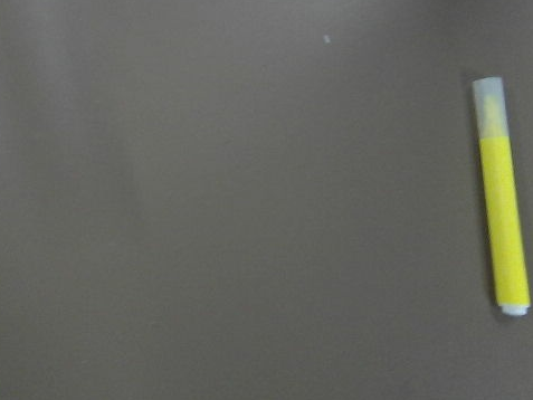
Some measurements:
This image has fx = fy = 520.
Input: How long would the yellow pen seen at (x=495, y=142) be if I held it up to a ruler in cm? No need to be exact.
Output: About 14 centimetres.
Input: How far back from the lens is the yellow pen seen at (x=495, y=142) in cm? No need to be exact.
Output: About 30 centimetres.
